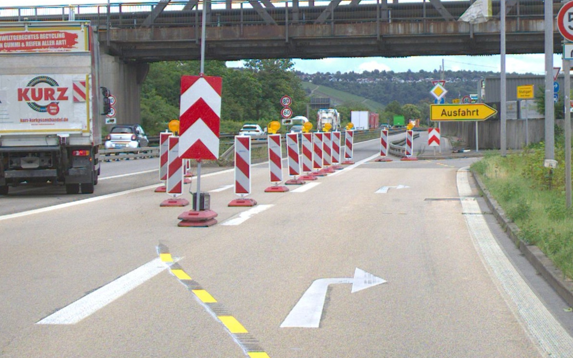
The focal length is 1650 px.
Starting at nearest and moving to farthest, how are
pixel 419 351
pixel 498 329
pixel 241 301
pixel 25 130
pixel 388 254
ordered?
1. pixel 419 351
2. pixel 498 329
3. pixel 241 301
4. pixel 388 254
5. pixel 25 130

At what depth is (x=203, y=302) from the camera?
1407 cm

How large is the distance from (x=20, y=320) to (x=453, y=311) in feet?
11.4

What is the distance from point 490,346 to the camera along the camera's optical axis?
11362 millimetres

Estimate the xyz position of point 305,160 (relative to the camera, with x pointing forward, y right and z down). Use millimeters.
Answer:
(40799, 475, -451)

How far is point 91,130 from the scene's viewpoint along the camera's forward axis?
3274cm

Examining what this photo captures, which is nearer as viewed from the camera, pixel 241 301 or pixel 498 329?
pixel 498 329

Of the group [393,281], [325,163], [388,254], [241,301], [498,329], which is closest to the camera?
[498,329]

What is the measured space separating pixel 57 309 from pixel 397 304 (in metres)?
2.86

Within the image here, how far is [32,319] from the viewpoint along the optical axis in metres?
12.7

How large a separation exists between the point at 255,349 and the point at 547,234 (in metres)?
8.50

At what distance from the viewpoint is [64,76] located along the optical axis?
32.7 meters

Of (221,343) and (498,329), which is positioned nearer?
(221,343)

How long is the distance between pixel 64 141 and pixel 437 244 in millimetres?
13679

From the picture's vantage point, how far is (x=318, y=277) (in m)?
16.2

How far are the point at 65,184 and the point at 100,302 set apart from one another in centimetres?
2056

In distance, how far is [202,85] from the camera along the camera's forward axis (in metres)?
24.0

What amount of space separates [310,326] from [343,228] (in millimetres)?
11583

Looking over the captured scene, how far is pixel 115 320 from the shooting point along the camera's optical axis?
41.8 ft

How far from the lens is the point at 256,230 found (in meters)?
23.2

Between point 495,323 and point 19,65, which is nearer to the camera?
point 495,323

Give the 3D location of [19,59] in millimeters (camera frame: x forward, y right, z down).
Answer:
(32690, -5270, -2342)

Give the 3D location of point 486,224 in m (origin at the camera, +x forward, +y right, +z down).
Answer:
(24.97, 3.03, 0.68)
